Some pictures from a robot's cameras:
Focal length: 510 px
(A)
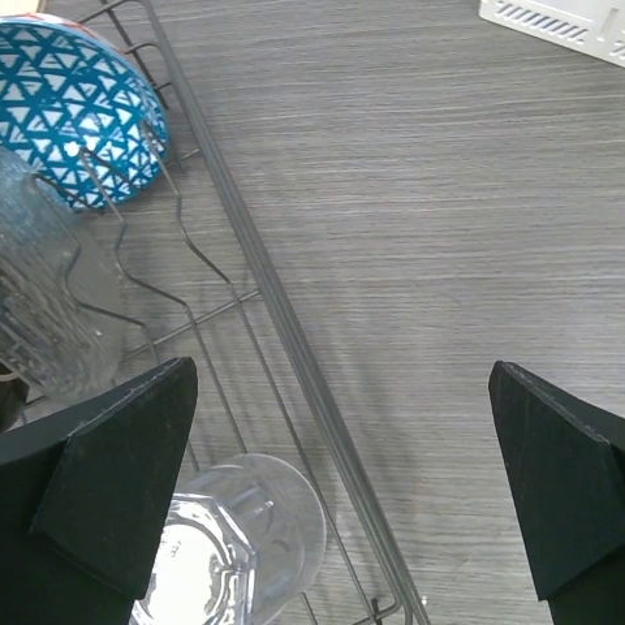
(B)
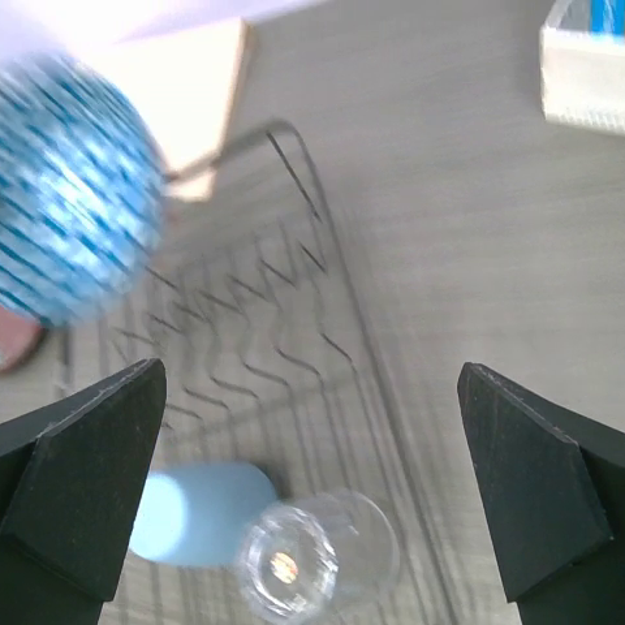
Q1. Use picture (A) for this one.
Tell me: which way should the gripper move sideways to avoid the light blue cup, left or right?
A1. Right

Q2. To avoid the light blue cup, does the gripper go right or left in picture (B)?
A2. Right

